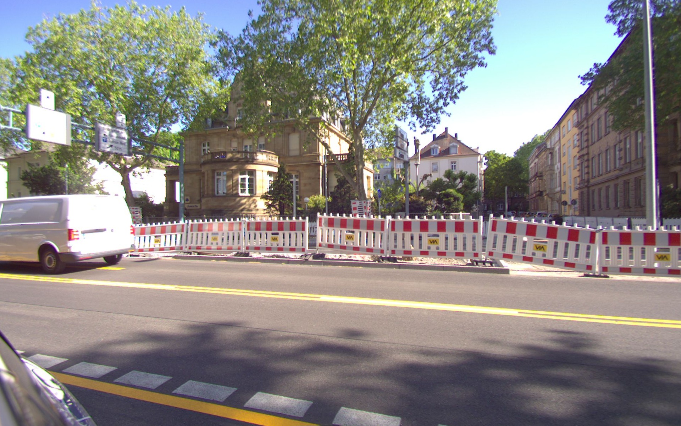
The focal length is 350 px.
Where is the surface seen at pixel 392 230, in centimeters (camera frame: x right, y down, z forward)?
(142, 44, 874)

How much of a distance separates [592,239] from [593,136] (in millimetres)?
40624

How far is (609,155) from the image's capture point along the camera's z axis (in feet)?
113

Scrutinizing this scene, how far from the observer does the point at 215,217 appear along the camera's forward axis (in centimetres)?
3117

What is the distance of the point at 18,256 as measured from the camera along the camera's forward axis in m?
9.15

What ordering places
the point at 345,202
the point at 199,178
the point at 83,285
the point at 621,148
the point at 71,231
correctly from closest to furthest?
the point at 83,285 < the point at 71,231 < the point at 345,202 < the point at 621,148 < the point at 199,178

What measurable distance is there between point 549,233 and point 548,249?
1112 centimetres

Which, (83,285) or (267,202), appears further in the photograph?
(267,202)

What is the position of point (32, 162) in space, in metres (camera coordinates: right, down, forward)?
(-39.41, -6.19, 46.11)

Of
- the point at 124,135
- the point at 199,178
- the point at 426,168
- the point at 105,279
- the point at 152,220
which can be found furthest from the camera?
the point at 426,168

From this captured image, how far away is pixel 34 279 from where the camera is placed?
8.53 meters

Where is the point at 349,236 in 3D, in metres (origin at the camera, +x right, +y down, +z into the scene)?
(0.92, 1.54, 22.77)

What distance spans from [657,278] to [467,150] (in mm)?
59122

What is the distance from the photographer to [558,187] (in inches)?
2254

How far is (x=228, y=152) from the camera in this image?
32.6 m

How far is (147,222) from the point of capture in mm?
9469

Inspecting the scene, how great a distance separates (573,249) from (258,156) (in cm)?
2596

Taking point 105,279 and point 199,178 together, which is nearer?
point 105,279

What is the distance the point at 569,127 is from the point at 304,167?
38987 millimetres

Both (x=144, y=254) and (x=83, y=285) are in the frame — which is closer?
(x=83, y=285)

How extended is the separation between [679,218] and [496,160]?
149 ft

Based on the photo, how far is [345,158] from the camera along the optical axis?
3457cm

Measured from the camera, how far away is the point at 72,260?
8.52m
